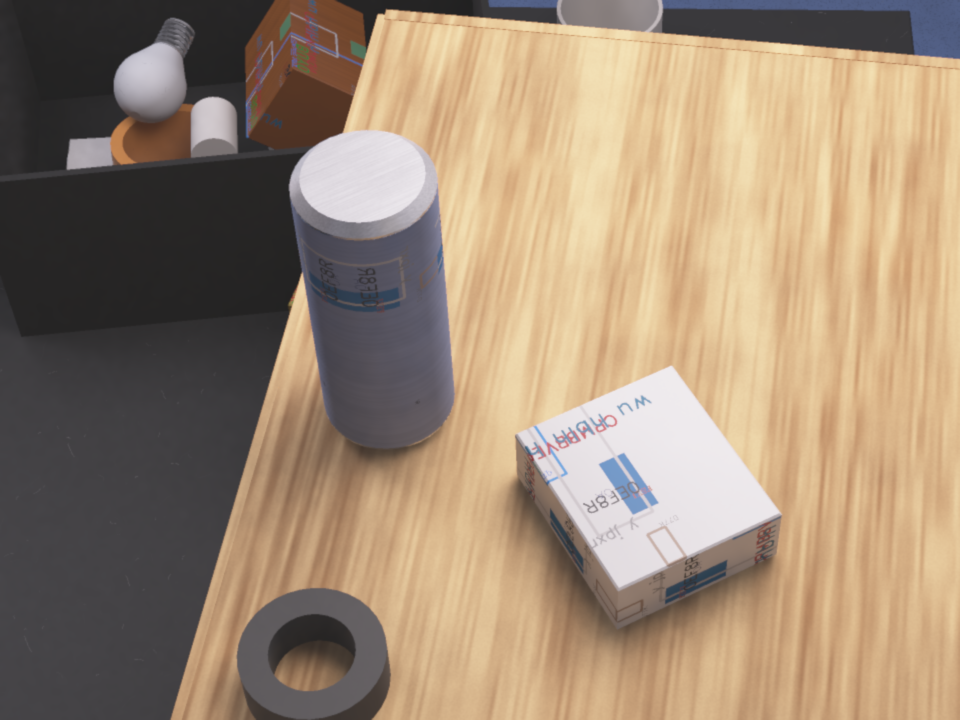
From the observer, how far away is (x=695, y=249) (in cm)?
87.9

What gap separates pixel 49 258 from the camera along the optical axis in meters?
1.50

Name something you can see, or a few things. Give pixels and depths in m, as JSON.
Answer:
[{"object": "cylinder", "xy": [213, 128], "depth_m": 1.513}, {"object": "box", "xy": [303, 72], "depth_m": 1.482}]

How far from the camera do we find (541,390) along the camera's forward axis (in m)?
0.83

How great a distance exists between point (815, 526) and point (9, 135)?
95.5 centimetres

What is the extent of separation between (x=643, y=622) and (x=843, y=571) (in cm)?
7.9

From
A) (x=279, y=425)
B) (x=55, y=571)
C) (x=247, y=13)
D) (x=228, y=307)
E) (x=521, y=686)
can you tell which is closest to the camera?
(x=521, y=686)

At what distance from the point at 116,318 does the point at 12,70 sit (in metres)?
0.22

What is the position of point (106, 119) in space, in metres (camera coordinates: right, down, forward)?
(-0.312, -0.201, 1.710)

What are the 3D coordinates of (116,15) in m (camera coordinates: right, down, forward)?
(-0.295, -0.279, 1.661)

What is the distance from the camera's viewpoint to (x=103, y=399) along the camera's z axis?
5.019 ft

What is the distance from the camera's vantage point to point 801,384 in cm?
83.2

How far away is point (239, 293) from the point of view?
61.22 inches

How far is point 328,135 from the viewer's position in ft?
4.99

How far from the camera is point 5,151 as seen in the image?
1.55m

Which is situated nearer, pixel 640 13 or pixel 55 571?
pixel 55 571

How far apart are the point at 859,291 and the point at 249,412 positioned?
73.7cm

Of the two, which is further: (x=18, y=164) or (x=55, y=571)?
(x=18, y=164)
